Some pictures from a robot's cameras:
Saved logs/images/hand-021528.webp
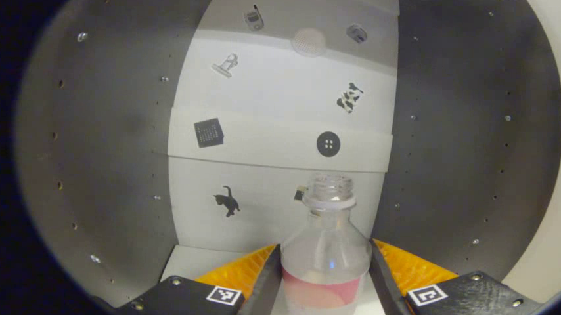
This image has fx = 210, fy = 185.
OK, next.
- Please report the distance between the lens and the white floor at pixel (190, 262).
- 0.268 metres
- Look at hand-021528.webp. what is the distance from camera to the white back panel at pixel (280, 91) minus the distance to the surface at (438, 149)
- 0.071 metres
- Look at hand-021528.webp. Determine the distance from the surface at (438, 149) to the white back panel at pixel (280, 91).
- 0.246 metres
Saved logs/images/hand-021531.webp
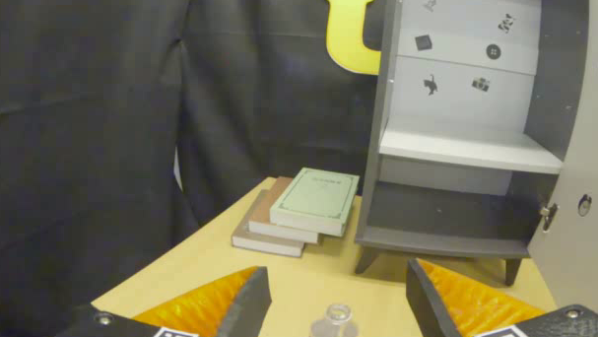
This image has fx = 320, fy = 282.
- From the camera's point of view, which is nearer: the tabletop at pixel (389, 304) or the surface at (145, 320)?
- the surface at (145, 320)
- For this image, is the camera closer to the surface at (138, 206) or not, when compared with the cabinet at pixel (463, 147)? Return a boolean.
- false
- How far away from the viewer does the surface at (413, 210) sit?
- 0.692 metres
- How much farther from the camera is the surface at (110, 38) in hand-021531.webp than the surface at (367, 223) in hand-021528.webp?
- 0.403 metres
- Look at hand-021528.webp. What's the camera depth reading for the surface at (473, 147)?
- 0.164 metres
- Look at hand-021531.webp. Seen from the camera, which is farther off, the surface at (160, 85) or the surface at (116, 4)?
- the surface at (160, 85)
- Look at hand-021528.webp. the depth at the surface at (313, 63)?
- 0.295 metres
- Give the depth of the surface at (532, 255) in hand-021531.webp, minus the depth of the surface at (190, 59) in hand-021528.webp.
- 0.212 metres
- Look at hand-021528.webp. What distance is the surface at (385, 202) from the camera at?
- 0.338 metres
